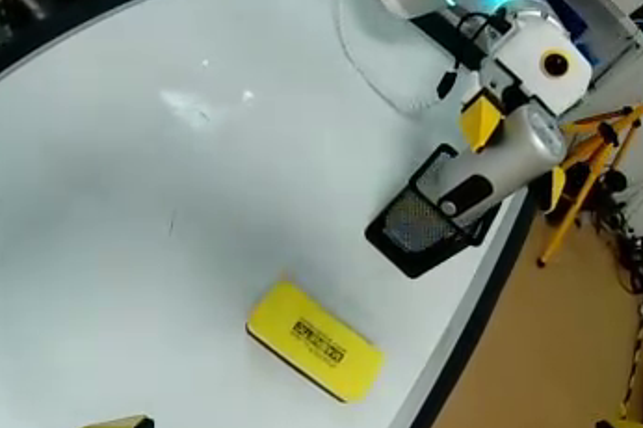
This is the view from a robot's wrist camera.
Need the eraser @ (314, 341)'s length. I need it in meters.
0.113
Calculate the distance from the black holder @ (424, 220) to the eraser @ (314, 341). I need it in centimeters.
13.5
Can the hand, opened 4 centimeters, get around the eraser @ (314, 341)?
nope
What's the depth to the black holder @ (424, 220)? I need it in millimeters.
329
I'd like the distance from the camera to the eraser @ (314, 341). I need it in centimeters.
29.8
